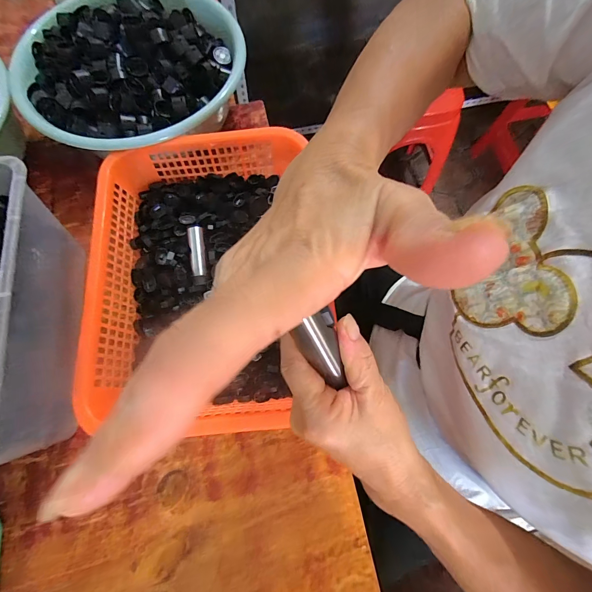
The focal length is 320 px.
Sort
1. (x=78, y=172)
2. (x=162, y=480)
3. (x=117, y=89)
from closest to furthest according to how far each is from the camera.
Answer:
(x=162, y=480), (x=117, y=89), (x=78, y=172)

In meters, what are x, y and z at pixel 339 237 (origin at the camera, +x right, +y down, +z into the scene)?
(0.015, -0.021, 0.113)

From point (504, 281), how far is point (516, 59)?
0.151 meters

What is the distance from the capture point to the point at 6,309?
0.903ft

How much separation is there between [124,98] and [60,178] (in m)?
0.174

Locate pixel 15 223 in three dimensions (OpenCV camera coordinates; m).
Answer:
(-0.261, -0.067, 0.299)

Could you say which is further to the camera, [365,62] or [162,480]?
[162,480]

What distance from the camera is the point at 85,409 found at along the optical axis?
0.301 meters

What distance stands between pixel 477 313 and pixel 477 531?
14.7 centimetres

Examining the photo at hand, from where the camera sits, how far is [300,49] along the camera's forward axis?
1.447 metres

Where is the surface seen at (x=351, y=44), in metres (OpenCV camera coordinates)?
(0.255, -1.162, 1.490)

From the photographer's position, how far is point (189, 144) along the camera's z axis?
1.294 feet

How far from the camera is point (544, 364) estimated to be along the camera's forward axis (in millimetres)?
200

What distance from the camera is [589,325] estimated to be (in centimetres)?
18.5

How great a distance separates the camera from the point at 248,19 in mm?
1282

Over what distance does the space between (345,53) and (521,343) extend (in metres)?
1.742

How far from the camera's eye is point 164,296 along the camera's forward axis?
1.240ft

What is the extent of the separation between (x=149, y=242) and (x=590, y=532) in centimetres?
44.9

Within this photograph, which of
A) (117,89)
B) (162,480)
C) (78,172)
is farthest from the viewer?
(78,172)

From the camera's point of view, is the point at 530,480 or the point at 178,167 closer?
the point at 530,480

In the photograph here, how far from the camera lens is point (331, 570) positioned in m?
0.332

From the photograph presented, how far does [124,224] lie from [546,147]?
1.348 ft

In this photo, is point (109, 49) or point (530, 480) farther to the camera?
point (109, 49)
